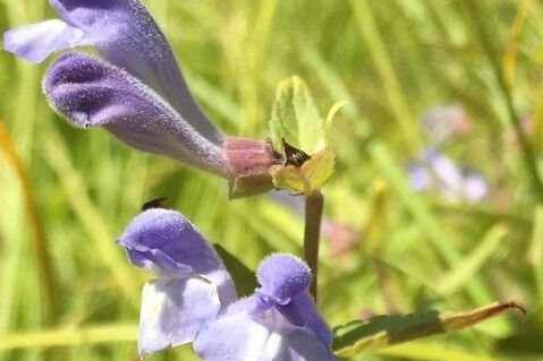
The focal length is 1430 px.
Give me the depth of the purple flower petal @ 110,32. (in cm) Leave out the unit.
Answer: 11.5
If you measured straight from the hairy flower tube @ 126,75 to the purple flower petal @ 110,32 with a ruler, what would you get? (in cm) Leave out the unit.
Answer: 0.4
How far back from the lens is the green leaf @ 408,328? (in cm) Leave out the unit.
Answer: 11.4
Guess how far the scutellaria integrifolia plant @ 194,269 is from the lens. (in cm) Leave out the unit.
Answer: 11.1
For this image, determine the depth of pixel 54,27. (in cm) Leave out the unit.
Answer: 11.5
